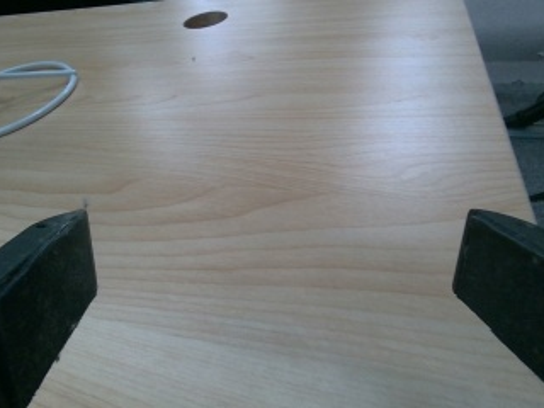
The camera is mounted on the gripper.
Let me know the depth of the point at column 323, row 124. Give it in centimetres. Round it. 23 cm
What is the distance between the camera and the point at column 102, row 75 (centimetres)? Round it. 33 cm
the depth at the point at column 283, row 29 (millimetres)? 347 mm
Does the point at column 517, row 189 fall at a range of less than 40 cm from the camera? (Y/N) Y
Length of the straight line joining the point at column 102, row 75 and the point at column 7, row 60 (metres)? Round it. 0.16 m
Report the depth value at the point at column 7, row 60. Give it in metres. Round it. 0.39 m
